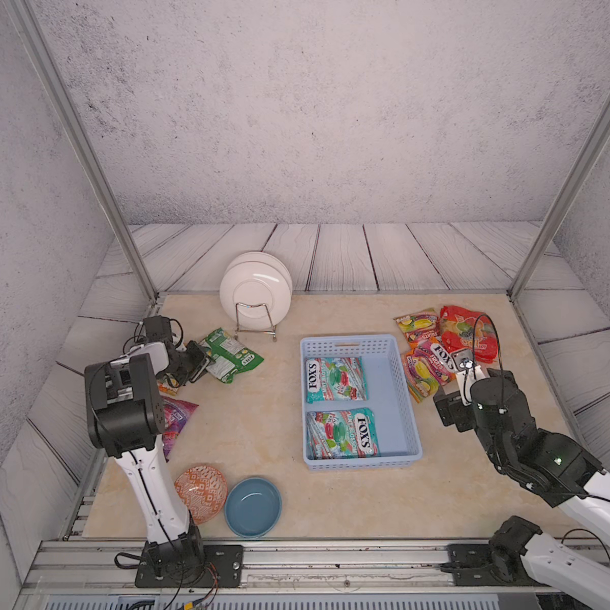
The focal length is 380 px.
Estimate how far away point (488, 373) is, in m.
0.712
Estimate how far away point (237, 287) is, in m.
1.033
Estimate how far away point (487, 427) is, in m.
0.545
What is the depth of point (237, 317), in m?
1.074
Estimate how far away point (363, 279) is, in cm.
122.8
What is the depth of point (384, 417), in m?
0.949
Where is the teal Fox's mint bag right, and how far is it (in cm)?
(336, 377), 100.2 cm
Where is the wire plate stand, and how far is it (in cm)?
(274, 335), 110.3 cm
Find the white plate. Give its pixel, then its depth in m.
(255, 288), 1.032 m
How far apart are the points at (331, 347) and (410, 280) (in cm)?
39.5
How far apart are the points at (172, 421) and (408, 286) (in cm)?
81.7
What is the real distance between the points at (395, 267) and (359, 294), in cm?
14.3
